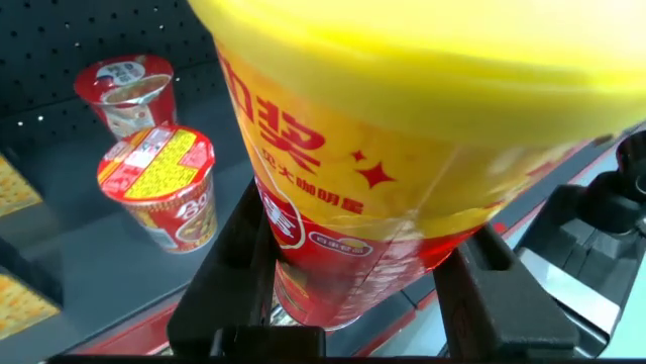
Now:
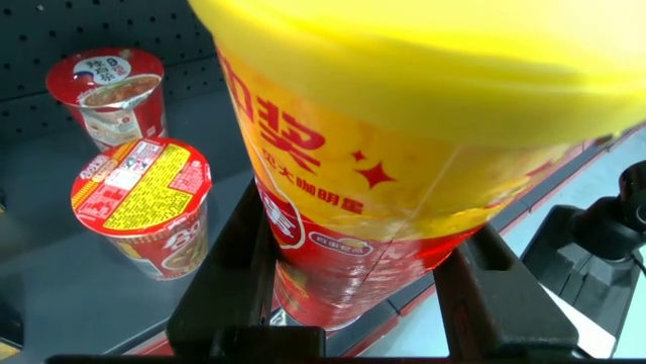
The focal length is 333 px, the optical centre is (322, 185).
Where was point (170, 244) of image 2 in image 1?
[181, 213]
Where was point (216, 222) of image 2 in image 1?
[223, 206]
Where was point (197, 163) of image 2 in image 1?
[202, 144]
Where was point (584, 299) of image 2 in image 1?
[588, 272]
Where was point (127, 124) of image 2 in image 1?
[143, 119]
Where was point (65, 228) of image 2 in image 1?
[93, 213]
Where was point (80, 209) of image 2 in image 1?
[105, 183]
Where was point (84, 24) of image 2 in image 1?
[104, 36]
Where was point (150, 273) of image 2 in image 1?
[166, 245]
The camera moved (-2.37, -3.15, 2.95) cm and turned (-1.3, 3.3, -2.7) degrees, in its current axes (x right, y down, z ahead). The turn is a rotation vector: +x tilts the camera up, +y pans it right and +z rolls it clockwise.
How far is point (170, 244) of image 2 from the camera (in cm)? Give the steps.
In image 1: (181, 213)
Lens distortion: small
Corrected for the turn = (181, 213) rotated by (1.3, -3.3, 2.7) degrees = (157, 199)
Parallax in y = 199 - 244 = -45 px
Pixels from centre = 199 - 185 = 14 px
Depth = (focal length * move down - pixels from centre * move ahead) / parallax = (333 * (-3.15) - 14 * 2.95) / (-45) = (-1048.95 - 41.3) / (-45) = -1090.25 / (-45) = 24.2 cm
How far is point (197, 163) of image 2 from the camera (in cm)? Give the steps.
In image 1: (202, 144)
Lens distortion: small
Corrected for the turn = (202, 144) rotated by (1.3, -3.3, 2.7) degrees = (182, 129)
Parallax in y = 129 - 163 = -34 px
Pixels from centre = 129 - 185 = -56 px
Depth = (focal length * move down - pixels from centre * move ahead) / parallax = (333 * (-3.15) - (-56) * 2.95) / (-34) = (-1048.95 - (-165.2)) / (-34) = -883.75 / (-34) = 26.0 cm
